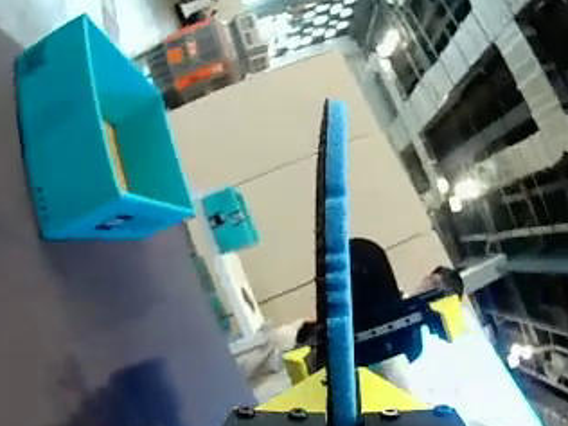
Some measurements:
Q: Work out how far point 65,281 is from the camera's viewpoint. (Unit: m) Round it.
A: 0.46 m.
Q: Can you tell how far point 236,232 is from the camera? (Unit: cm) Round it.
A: 180 cm.
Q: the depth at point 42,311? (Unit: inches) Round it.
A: 15 in.
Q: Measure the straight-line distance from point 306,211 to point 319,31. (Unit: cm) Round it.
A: 620 cm.
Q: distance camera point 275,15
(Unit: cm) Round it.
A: 692 cm.
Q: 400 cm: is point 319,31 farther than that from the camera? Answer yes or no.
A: Yes.
